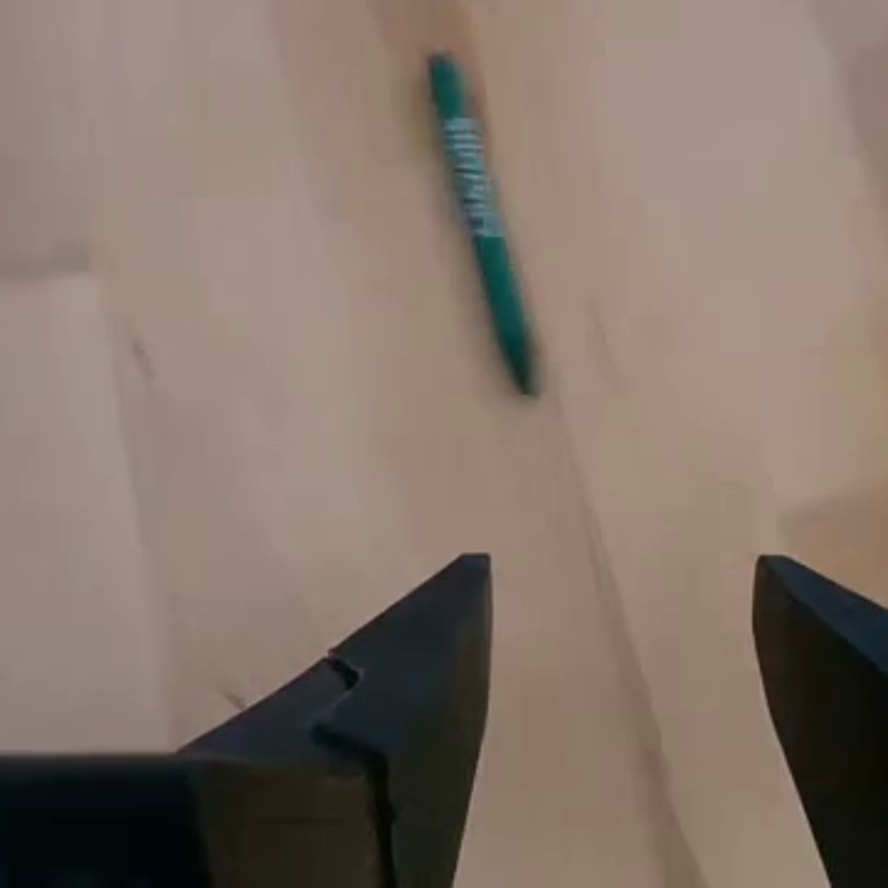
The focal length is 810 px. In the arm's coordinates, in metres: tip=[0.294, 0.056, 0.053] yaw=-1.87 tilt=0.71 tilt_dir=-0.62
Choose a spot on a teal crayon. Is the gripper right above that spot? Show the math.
Teal crayon: at (460, 127)
Where the gripper would land: (528, 629)
Error right in the image ~ -0.020 m
Error up in the image ~ 0.120 m
Image right, in the arm's axes = (cos(yaw), sin(yaw)) = (cos(-1.87), sin(-1.87)) = (-0.295, -0.956)
Image up, in the arm's axes = (-sin(yaw), cos(yaw)) = (0.956, -0.295)
Move = error right * image right + error up * image up = -0.020 * (-0.295, -0.956) + 0.120 * (0.956, -0.295) = (0.121, -0.016) m
New position = tip + move = (0.294, 0.056) + (0.121, -0.016) = (0.415, 0.040) m
Distance to move = sqrt(0.121**2 + (-0.016)**2) = 0.122 m
Lined up (within 0.02 m)? 0.122 >= 0.02, so no
